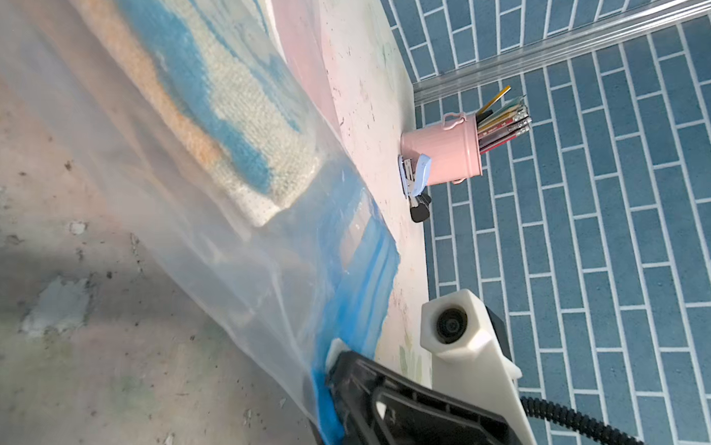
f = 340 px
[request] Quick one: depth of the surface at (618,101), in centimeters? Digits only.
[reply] 65.8
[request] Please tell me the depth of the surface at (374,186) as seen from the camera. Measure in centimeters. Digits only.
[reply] 41.1
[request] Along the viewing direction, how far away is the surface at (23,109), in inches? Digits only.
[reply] 3.8
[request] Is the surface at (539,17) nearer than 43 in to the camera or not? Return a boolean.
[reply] true
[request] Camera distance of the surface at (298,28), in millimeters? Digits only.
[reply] 266
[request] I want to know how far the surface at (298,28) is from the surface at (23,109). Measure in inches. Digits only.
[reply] 8.1
